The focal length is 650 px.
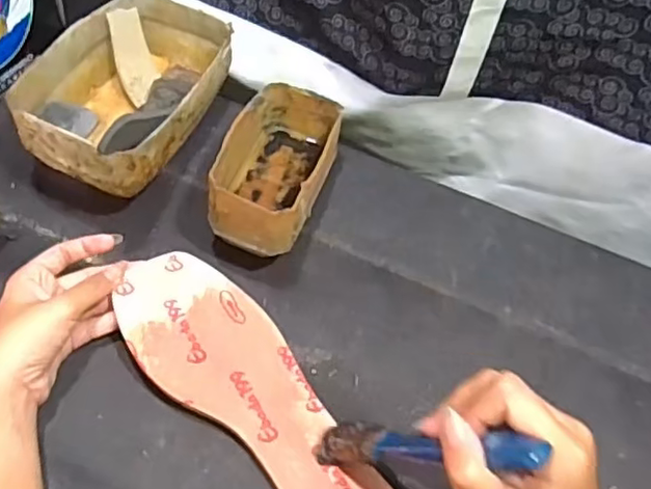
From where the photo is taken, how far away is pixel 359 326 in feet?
1.676

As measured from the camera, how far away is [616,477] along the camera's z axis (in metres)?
0.484

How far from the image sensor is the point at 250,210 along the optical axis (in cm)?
45.2

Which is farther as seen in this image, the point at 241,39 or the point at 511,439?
the point at 241,39

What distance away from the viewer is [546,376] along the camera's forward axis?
0.496m

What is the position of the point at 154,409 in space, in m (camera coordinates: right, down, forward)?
(-0.112, 0.105, 0.429)

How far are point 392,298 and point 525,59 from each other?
0.299 meters

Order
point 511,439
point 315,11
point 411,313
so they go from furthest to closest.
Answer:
point 315,11 → point 411,313 → point 511,439

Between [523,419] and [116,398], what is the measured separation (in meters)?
0.257

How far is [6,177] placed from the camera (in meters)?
0.546

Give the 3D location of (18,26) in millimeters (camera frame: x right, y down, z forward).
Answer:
(-262, -185, 517)

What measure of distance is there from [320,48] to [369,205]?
0.797 feet

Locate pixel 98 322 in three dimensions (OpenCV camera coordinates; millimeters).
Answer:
(-153, 51, 434)

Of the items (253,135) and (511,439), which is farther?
(253,135)

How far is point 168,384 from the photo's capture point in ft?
1.374

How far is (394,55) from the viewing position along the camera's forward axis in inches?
25.37

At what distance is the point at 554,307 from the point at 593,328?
2.9cm

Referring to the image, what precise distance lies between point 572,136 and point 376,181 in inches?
10.83

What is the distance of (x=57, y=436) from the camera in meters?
0.413

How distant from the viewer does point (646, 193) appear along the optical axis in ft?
2.376

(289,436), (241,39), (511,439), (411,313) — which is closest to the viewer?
(511,439)

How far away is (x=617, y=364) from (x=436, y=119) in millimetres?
329

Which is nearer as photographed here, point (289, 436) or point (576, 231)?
point (289, 436)
